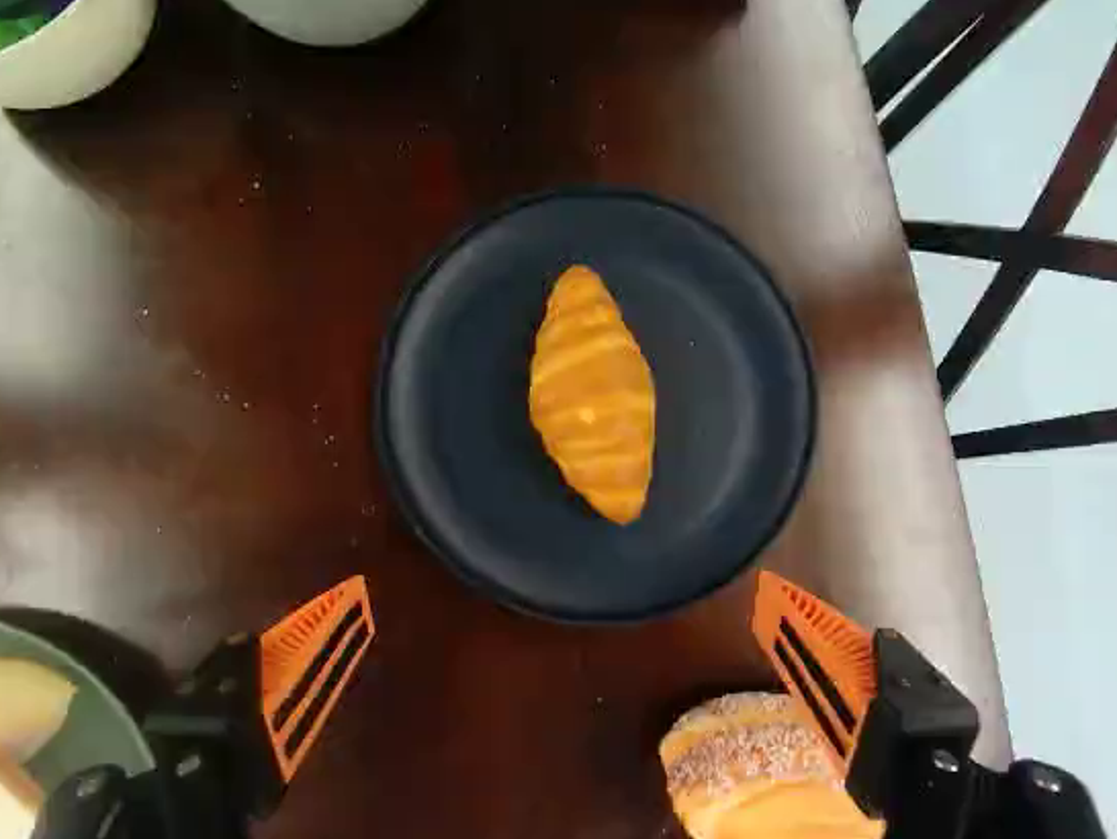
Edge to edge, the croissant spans 68mm.
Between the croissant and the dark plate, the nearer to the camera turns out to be the croissant.
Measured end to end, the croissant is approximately 132mm.
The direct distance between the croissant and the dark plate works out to 91mm.
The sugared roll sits 238mm from the camera.
